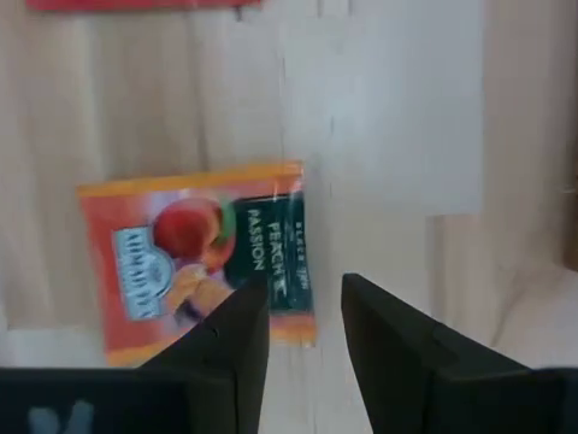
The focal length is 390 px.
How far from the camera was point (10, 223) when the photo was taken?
0.130m

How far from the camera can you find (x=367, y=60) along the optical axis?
0.435 feet

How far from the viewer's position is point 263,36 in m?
0.128

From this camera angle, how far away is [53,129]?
127 mm

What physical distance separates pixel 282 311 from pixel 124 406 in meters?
0.108

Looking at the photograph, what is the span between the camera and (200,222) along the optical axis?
0.133m

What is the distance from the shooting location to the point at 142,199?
131mm

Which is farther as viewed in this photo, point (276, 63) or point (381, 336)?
point (276, 63)

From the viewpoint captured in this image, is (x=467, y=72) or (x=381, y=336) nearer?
(x=381, y=336)

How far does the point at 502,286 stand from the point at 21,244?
0.175 metres

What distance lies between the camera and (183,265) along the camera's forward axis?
0.135m

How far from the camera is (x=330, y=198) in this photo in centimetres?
13.8

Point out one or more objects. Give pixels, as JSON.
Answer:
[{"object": "red sachet", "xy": [136, 4]}]

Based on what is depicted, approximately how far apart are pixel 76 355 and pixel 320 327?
0.091 metres

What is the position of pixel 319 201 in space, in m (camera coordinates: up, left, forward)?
(0.005, -0.011, 0.138)

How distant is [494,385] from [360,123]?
103 millimetres

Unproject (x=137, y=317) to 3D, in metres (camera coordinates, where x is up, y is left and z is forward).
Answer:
(-0.036, 0.054, 0.137)

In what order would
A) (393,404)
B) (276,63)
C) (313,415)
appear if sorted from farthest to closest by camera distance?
(313,415), (276,63), (393,404)
